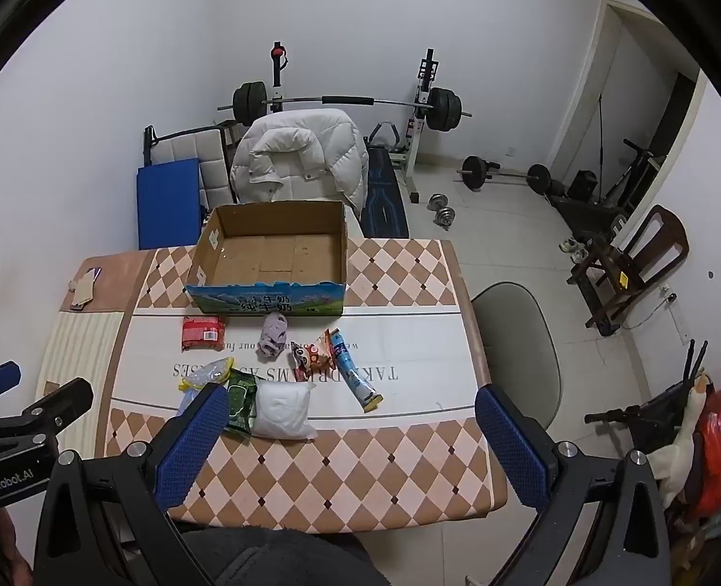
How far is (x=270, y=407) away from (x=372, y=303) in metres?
0.315

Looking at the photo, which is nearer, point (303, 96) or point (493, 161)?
point (303, 96)

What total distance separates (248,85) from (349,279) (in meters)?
1.535

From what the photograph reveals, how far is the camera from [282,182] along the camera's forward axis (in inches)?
45.59

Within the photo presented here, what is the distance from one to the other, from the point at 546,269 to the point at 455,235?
0.691m

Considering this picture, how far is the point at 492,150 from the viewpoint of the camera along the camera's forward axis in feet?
7.007

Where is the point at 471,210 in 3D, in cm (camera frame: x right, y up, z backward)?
(80.4, 60.0, -198.6)

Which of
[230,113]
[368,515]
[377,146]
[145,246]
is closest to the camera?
[368,515]

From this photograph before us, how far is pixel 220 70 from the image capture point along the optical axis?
1.417 meters

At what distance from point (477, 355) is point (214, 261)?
653mm

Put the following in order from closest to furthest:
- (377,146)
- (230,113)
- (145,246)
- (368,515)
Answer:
1. (368,515)
2. (145,246)
3. (230,113)
4. (377,146)

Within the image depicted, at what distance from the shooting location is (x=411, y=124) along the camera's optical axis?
181.7cm

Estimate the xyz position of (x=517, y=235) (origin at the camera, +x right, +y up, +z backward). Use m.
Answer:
(1.139, 0.423, -1.892)

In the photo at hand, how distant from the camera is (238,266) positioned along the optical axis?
67.7cm

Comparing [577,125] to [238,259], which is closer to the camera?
[238,259]

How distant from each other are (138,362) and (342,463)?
489 millimetres

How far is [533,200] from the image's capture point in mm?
2213

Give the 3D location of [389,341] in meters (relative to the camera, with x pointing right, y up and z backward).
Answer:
(0.060, -0.100, -0.607)

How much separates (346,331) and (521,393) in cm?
38.8

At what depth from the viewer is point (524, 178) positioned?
2364 millimetres

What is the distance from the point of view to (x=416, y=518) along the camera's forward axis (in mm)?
401

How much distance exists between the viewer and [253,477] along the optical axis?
0.420 metres

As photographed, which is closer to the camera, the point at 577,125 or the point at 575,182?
the point at 577,125
